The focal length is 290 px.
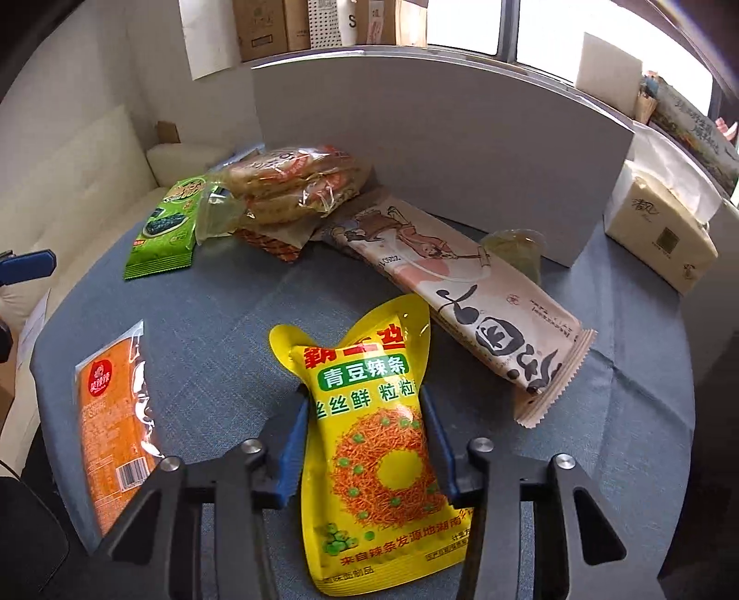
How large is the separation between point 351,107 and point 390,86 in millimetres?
35

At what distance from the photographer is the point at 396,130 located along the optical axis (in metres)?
0.162

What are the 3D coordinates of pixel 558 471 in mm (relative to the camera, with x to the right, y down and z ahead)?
(55, 43, 58)

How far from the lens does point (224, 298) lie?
166 mm

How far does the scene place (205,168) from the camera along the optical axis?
62.6 centimetres

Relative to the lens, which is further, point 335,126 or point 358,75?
point 335,126

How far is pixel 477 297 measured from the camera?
0.130 m

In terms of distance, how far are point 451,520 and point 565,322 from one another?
10.5 cm

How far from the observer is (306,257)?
7.14 inches

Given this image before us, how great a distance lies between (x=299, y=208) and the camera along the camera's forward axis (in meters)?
0.151

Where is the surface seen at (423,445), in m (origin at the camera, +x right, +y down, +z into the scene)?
(0.021, 0.046, 0.095)

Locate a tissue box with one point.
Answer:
[661,231]

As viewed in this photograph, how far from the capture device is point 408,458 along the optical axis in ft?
0.303

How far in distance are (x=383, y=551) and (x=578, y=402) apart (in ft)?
0.408

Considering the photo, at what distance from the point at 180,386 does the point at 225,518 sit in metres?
0.110

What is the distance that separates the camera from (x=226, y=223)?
0.601 ft

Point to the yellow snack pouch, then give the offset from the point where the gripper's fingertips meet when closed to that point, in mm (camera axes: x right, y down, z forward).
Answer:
[374,439], offset (3, 6, -33)

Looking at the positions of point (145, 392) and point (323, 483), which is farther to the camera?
point (145, 392)

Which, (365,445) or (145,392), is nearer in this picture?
(365,445)
